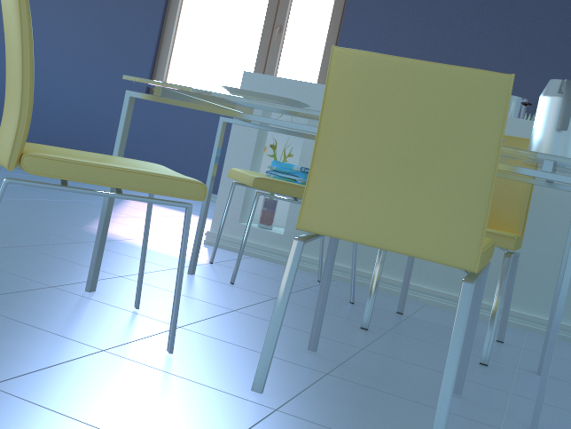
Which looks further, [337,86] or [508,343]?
[508,343]

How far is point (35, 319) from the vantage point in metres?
1.74

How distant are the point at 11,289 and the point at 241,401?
772mm

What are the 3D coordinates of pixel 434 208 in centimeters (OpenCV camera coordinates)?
(28, -1, 150)

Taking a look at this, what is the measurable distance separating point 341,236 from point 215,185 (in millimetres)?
4445

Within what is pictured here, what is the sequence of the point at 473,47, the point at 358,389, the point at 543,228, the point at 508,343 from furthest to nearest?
the point at 473,47 > the point at 543,228 > the point at 508,343 > the point at 358,389

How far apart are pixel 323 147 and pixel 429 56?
4075 millimetres

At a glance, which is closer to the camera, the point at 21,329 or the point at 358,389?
the point at 21,329

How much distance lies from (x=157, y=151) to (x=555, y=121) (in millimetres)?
4388

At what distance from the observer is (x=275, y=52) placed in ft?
19.1

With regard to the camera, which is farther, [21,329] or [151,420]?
[21,329]

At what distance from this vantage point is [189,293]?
2.39 m

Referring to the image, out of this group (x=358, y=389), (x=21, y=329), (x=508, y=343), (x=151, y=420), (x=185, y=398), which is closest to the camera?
(x=151, y=420)

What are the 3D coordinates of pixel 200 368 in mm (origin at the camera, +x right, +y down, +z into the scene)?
(-178, 320, 1660)

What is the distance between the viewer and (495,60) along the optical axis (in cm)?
528

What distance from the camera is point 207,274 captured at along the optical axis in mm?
2783

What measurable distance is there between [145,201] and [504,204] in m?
1.46

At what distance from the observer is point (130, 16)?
6.17m

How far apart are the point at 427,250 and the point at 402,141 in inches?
8.2

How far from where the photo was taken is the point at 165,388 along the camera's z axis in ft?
4.86

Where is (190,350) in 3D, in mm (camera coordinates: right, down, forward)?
(-214, 304, 1776)

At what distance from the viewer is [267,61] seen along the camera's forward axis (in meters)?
5.84

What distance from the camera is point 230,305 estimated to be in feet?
7.71
